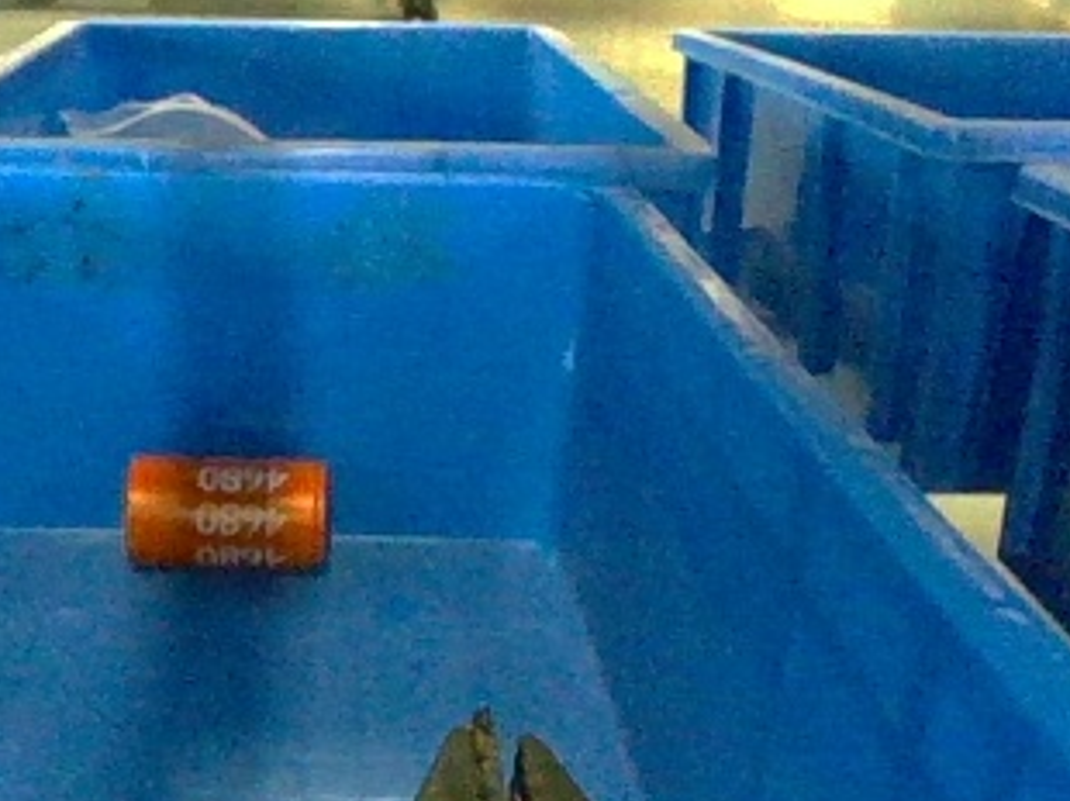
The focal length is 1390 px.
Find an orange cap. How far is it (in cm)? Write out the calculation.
Position in the image: (232, 516)
Endpoints: (125, 510), (328, 515)
Size in the image = √((328 − 125)² + (515 − 510)²) = 203 px
Real size ≈ 8.0 cm
Distance from the camera = focal length × real size ÷ size in the image = 1390 × 8.0 ÷ 203 = 54.8 cm
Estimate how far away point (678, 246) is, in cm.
44.9
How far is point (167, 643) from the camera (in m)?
0.52
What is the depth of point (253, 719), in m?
0.48
